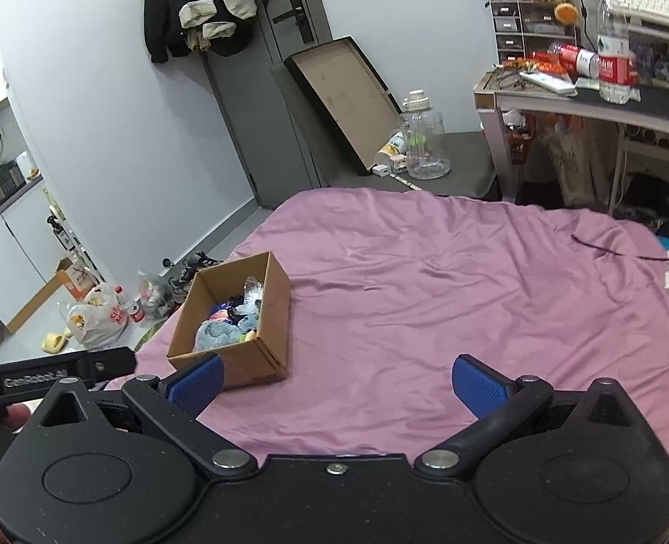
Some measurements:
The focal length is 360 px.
Input: Along the viewing direction, how far away is the grey plush at column 217, row 335? Roughly is fine.
Output: approx. 51 centimeters
Input: Work out which of the box at column 250, row 361 and the point at column 72, row 224 is closer to the camera.
Output: the box at column 250, row 361
Input: The point at column 183, row 48 is how far from the camera? Roughly is fine.
Output: approx. 129 centimeters
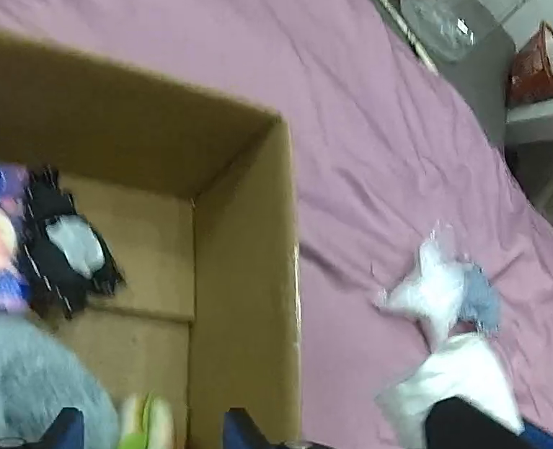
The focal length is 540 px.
Input: Along the viewing direction, how far away is the open cardboard box at column 233, row 216? Roughly is fine.
Output: approx. 25 centimeters
Input: Work out which of the point at column 323, row 228 and the point at column 152, row 95 is closer to the camera.
Output: the point at column 152, row 95
Input: The point at column 525, row 317 is how far from the camera? Roughly is fine.
Output: approx. 46 centimeters
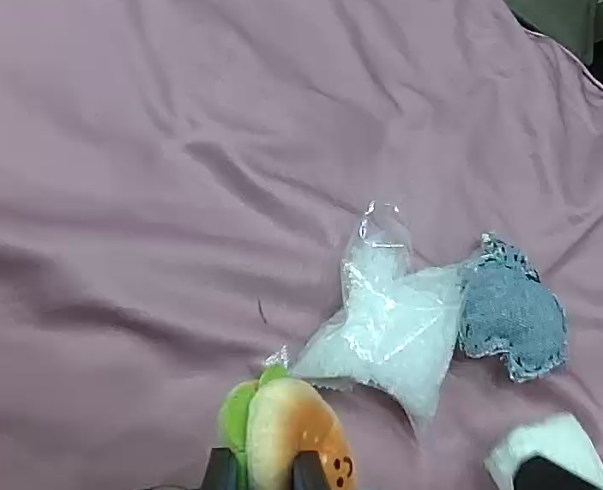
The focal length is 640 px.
Input: Along the viewing direction, how far away is the point at column 320, row 408? Roughly is fine.
Output: approx. 15 centimeters
Input: Work out which of the pink cloth at column 101, row 82 and the plush hamburger toy at column 286, row 427 is closer to the camera.
Output: the plush hamburger toy
Input: The point at column 497, row 16 is how far from the camera? Roughly is fine.
Output: approx. 36 centimeters
